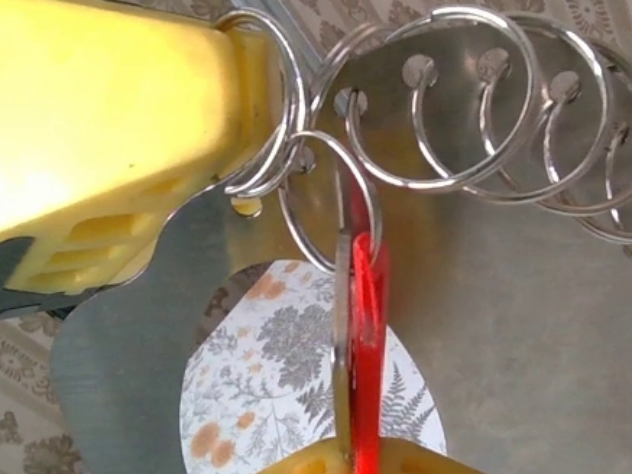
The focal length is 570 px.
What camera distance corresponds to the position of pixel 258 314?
71.1cm

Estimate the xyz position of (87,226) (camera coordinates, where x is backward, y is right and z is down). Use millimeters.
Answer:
(-81, -32, -1)

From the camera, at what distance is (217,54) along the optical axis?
0.233 ft

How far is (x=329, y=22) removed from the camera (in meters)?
0.723

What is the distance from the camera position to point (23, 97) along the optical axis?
0.236 ft

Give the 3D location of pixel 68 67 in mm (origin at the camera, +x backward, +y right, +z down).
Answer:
(-71, -30, -21)

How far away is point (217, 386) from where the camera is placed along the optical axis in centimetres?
65.4

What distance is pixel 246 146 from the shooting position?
7.6 cm

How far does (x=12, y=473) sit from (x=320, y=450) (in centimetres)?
76.9

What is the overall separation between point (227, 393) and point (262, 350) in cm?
6.1

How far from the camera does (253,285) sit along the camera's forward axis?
77.2cm

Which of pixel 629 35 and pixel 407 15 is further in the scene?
pixel 407 15

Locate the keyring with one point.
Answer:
[535,77]

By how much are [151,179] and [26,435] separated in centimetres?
76.1

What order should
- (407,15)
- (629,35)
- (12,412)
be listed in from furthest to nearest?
(12,412) → (407,15) → (629,35)

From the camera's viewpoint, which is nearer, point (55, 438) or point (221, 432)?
point (221, 432)

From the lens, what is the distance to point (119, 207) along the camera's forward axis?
0.250 ft

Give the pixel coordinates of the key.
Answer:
[368,327]
